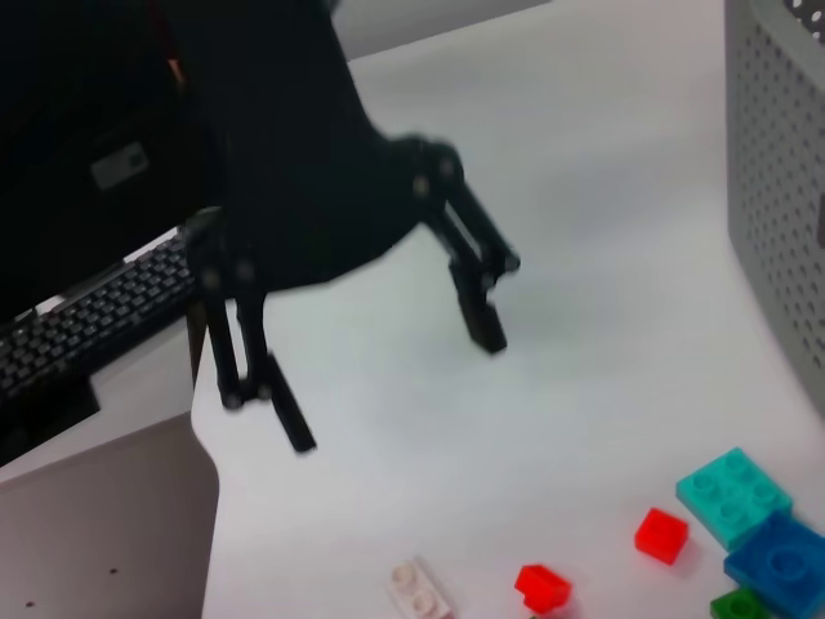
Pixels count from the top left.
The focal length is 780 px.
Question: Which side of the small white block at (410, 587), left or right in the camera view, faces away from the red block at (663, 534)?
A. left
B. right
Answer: A.

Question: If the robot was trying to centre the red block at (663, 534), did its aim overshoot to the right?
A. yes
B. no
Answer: B.

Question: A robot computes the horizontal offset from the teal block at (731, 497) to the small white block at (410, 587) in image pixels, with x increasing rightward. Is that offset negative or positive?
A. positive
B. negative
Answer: B.

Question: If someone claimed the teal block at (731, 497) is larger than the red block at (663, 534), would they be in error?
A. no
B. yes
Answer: A.

